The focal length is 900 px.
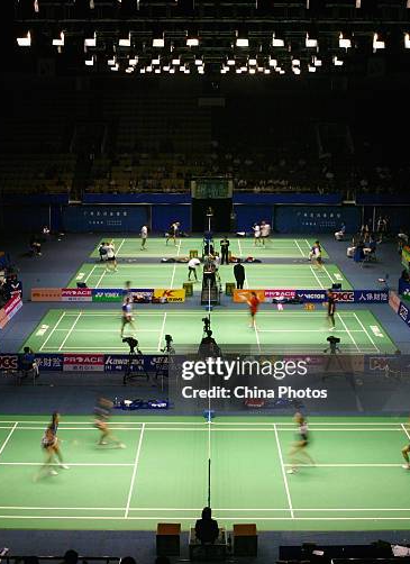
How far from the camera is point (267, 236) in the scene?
54.8 meters

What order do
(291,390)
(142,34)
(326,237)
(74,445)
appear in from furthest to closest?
(326,237) → (142,34) → (74,445) → (291,390)

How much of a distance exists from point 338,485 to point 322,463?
1268 millimetres

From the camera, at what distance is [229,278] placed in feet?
141

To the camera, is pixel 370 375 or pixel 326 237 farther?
pixel 326 237

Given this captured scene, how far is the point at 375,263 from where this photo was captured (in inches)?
1806

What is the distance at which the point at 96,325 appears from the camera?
111ft

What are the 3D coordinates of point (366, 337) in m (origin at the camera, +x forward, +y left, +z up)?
(32.02, -5.75, -1.97)

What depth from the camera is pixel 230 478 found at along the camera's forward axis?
20.7m

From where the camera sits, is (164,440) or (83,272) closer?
(164,440)

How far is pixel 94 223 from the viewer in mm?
57492

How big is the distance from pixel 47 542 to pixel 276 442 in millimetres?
7165

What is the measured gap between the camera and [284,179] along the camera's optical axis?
61268mm

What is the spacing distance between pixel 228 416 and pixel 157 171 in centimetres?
3823

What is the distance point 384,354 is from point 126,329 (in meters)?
11.1

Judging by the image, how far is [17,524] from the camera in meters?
18.4

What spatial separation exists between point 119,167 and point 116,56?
46.5 ft

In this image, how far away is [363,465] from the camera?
21.3 m

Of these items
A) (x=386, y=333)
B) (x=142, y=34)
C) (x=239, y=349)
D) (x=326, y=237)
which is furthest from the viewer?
(x=326, y=237)

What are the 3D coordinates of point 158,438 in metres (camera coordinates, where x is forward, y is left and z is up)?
(22.97, 1.17, -3.99)

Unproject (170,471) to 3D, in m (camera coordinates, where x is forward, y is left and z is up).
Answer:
(20.95, 0.81, -4.39)

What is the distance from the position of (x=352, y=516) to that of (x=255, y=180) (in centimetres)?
4381

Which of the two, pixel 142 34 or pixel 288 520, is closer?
pixel 288 520
